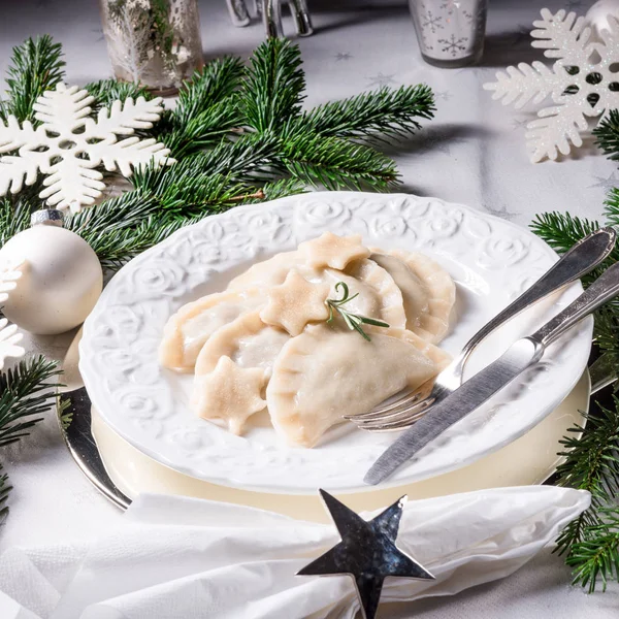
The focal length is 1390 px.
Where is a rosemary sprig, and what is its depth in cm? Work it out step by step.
Location: (348, 315)
Endpoints: (335, 290), (370, 340)
Size in the image = √((370 − 335)² + (340 − 290)²) = 61 px
Actual size ≈ 3.1 cm
Depth = focal length × actual size / size in the image = 1390 × 3.1 / 61 = 70.6 cm
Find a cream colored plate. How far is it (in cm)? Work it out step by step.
Location: (311, 508)
Endpoints: (117, 483), (558, 458)
Size in the image = √((558 − 117)² + (483 − 458)²) = 442 px
Actual size ≈ 21.4 cm
Depth = focal length × actual size / size in the image = 1390 × 21.4 / 442 = 67.3 cm
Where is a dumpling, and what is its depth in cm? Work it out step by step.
Location: (343, 377)
Endpoints: (268, 403), (433, 346)
Size in the image = √((433 − 268)² + (403 − 346)²) = 175 px
Actual size ≈ 8.7 cm
Depth = focal length × actual size / size in the image = 1390 × 8.7 / 175 = 69.1 cm
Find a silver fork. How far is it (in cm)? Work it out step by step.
Location: (455, 369)
Endpoints: (375, 431), (614, 231)
Size in the image = √((614 − 375)² + (431 − 231)²) = 312 px
Actual size ≈ 16.1 cm
Depth = focal length × actual size / size in the image = 1390 × 16.1 / 312 = 71.7 cm
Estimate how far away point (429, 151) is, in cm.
98.6
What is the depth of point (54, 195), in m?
0.893
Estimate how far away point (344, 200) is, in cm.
83.1
